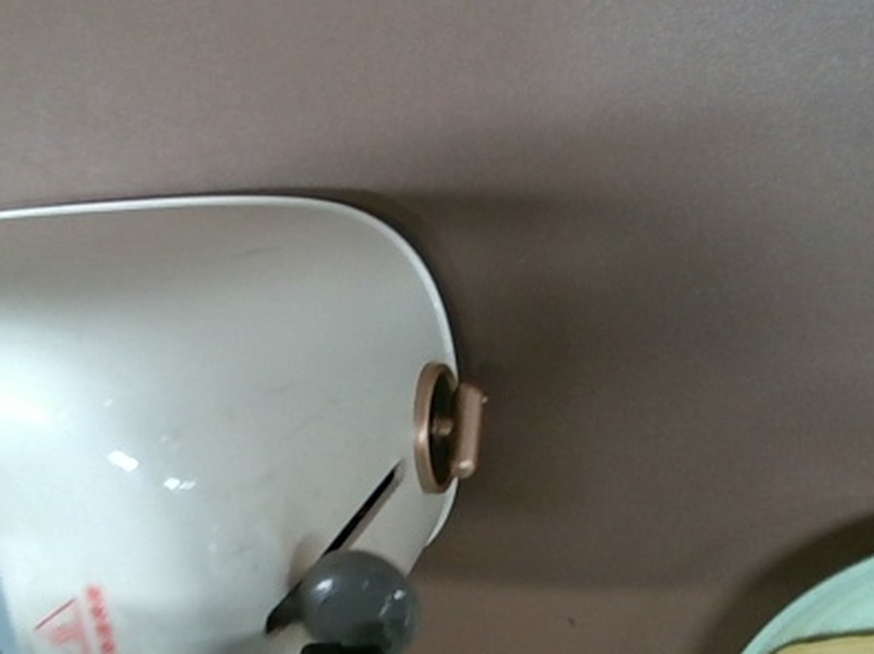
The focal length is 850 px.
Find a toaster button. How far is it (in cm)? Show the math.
Pixel: (355, 600)
Opposite edges: (298, 587), (414, 612)
Size in the image = sqrt((414 - 298)^2 + (612 - 587)^2) = 119 px
Physical size ≈ 2.3 cm
Depth = focal length * physical size / size in the image = 850 * 2.3 / 119 = 16.4 cm
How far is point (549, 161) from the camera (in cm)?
26.3
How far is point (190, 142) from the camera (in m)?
0.297
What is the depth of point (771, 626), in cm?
26.2
